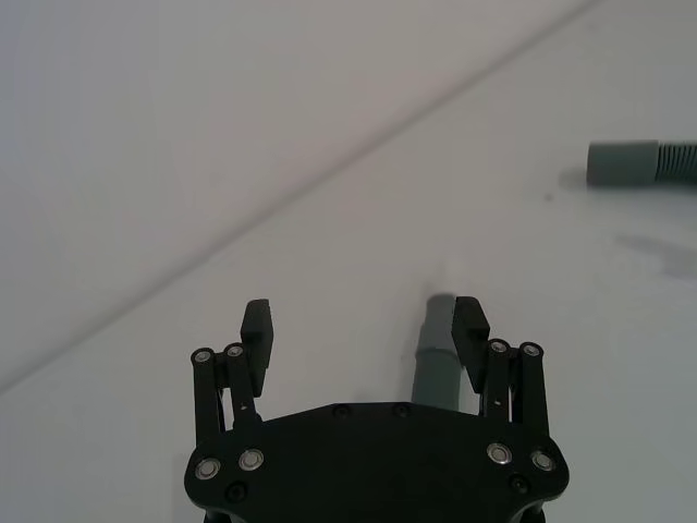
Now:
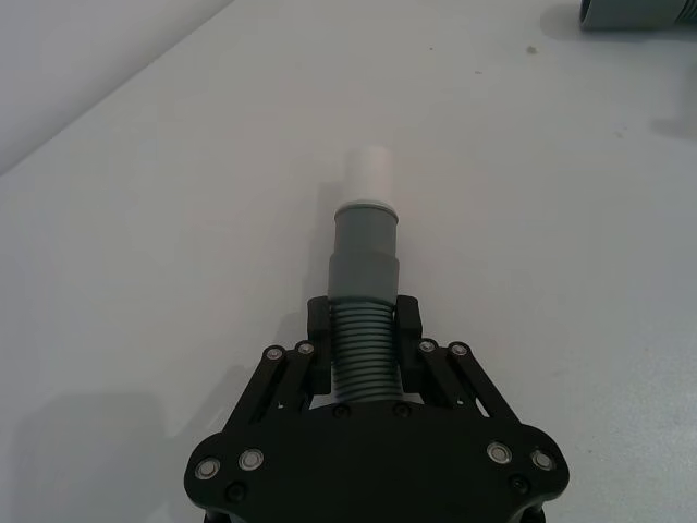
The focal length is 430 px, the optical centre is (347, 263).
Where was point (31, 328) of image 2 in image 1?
hidden
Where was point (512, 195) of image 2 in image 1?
[518, 297]
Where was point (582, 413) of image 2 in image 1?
hidden
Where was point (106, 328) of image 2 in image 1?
hidden
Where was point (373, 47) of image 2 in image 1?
[433, 198]
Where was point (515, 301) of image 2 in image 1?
hidden
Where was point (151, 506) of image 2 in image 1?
hidden
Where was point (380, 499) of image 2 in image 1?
on the gripper
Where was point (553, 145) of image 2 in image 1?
[556, 264]
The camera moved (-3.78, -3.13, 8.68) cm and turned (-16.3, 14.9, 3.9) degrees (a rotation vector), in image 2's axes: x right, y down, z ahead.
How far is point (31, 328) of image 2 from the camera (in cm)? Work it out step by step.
Same point in image 1: hidden, so can't triangulate
Depth ~ 16.2 cm
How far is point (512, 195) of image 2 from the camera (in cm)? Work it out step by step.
Same point in image 1: (518, 297)
Lens distortion: small
With the camera's turn undone = (518, 297) rotated by (16.3, -14.9, -3.9) degrees = (397, 167)
Disparity in x = 397 - 512 = -115 px
Pixels from centre = 397 - 347 = 50 px
Depth = (focal length * move right - pixels from centre * move ahead) / disparity = (430 * (-3.78) - 50 * 8.68) / (-115) = (-1625.4 - 434) / (-115) = -2059.4 / (-115) = 17.9 cm
